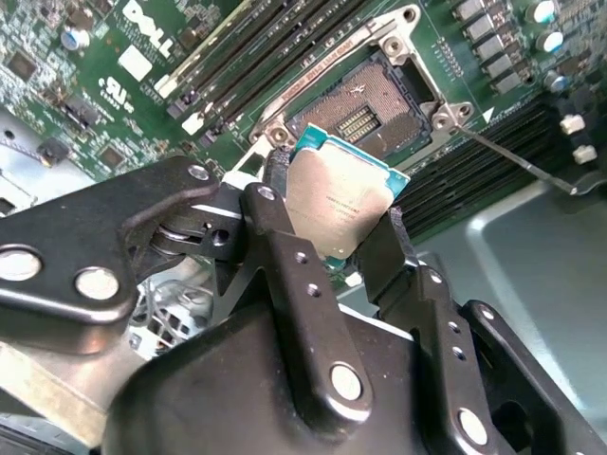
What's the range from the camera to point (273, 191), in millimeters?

I'd say 114 mm.

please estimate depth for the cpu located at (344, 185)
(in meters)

Somewhere near 0.143 m.

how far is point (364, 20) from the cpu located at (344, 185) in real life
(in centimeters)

About 8.4 cm, straight-line.

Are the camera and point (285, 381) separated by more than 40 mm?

Yes

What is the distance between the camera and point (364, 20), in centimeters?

The depth is 17.0 cm.

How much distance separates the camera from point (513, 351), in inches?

The depth is 3.9 in.

